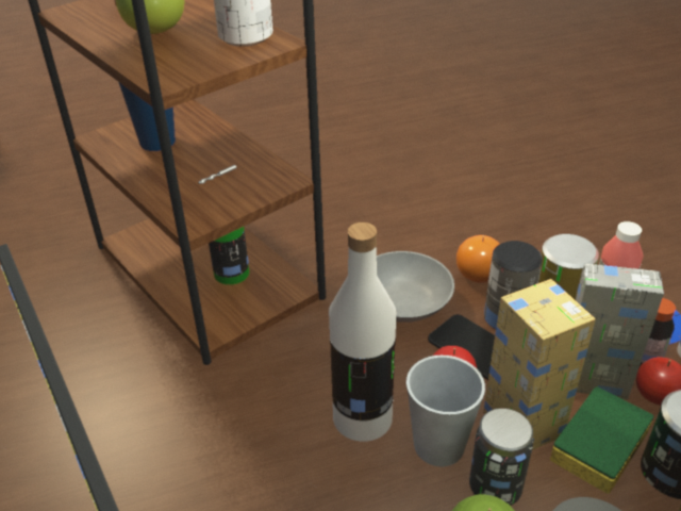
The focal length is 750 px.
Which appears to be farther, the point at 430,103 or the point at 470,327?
the point at 430,103

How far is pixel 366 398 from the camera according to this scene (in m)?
0.88

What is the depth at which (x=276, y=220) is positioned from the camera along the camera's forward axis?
4.258 feet

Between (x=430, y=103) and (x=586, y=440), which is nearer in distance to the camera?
(x=586, y=440)

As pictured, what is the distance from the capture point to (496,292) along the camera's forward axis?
1040mm

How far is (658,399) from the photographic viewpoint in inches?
37.33

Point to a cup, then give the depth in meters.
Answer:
(444, 394), 0.919 meters

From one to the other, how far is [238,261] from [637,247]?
567 mm

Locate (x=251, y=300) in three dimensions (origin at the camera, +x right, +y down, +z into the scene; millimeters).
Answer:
(-134, 68, 1117)

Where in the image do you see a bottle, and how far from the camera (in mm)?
[362,344], 826 mm

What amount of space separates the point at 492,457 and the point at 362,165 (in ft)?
2.44

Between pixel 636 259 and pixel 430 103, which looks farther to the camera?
pixel 430 103

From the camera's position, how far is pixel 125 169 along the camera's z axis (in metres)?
1.04

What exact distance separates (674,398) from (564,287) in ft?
0.79

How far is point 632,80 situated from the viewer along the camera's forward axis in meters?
1.67

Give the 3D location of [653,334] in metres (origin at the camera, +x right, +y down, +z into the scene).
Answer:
(0.400, 0.101, 0.975)

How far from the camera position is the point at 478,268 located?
1.12 meters

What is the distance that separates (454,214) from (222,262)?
1.396 feet

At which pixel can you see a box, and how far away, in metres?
(538,358), 0.806 metres

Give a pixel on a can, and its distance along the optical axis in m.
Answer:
[510,274], 1.006 m

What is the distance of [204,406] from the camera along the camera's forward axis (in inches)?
38.62
